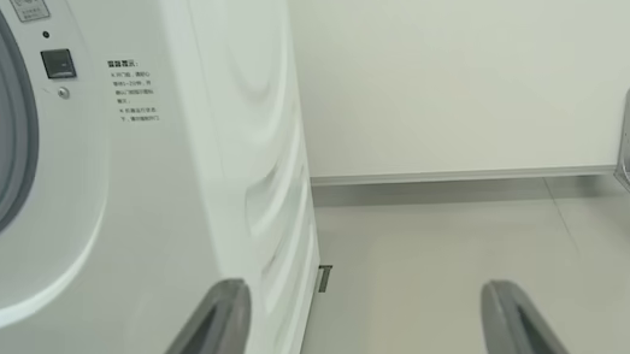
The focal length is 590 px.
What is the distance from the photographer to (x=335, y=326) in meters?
0.871

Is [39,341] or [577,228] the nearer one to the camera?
[39,341]

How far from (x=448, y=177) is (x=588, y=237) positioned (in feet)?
0.924

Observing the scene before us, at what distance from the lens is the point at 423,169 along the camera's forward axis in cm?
115.0

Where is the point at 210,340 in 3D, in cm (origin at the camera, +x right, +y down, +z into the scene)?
(-1.5, 2.3, 8.2)

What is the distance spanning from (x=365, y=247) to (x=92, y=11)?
740mm

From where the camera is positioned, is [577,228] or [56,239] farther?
[577,228]

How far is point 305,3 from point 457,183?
504 mm

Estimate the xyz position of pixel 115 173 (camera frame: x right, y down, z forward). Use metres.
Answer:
(-0.157, -0.002, 0.474)

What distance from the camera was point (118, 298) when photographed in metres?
0.520

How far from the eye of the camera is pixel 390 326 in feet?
2.810

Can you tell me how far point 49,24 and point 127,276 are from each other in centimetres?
20.2

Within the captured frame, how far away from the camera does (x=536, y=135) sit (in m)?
1.100

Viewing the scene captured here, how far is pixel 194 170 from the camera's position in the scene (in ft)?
1.528

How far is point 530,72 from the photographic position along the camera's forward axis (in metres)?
1.058

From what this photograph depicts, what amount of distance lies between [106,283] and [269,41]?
1.200ft

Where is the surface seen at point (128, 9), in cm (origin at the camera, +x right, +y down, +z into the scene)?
(-12.6, -11.1, 42.6)

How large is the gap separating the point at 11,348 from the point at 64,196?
0.175 meters

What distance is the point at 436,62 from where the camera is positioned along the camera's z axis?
1068 millimetres

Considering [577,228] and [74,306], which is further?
[577,228]

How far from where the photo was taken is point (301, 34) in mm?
1072
